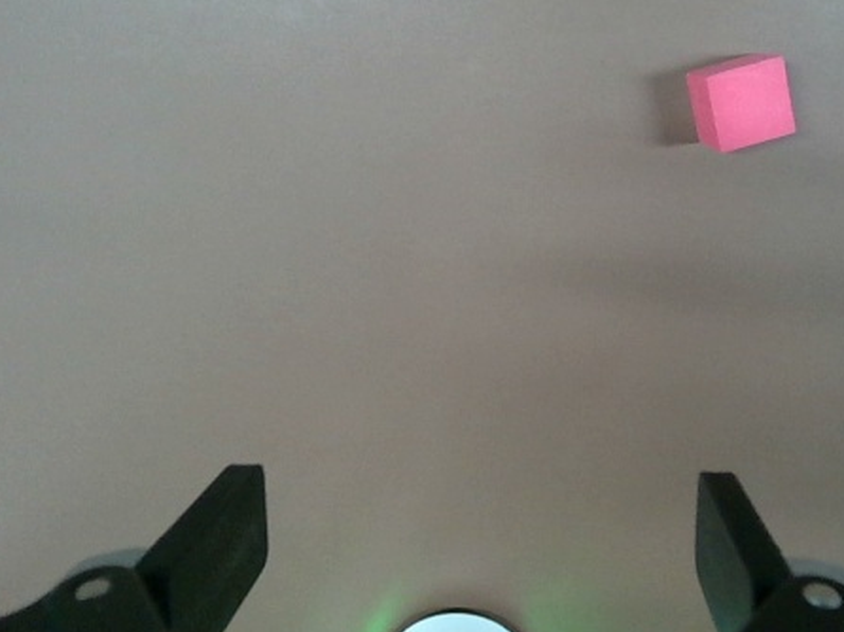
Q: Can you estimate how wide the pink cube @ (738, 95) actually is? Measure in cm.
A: About 7.2 cm across.
